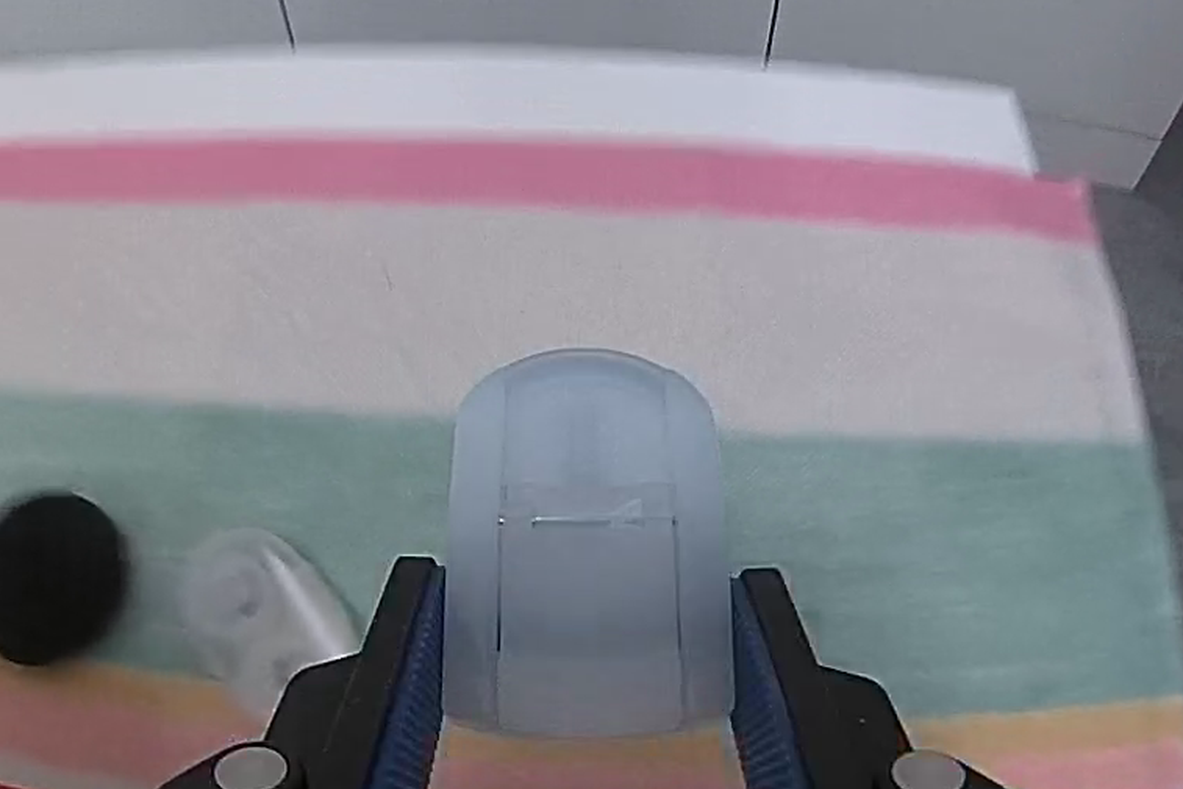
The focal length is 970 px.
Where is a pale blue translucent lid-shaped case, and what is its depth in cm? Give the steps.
Position in the image: (589, 556)
Edges: (447, 544), (725, 544)
Span in pixels = 725 − 447 = 278 px
Actual span ≈ 4.0 cm
Depth = focal length × actual span ÷ span in pixels = 970 × 4.0 ÷ 278 = 14.0 cm
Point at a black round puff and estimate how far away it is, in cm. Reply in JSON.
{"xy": [50, 580], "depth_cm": 24.3}
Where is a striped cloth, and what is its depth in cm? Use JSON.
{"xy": [418, 283], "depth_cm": 31.0}
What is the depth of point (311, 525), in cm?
26.4
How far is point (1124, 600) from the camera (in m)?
0.248
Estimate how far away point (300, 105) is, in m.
0.355
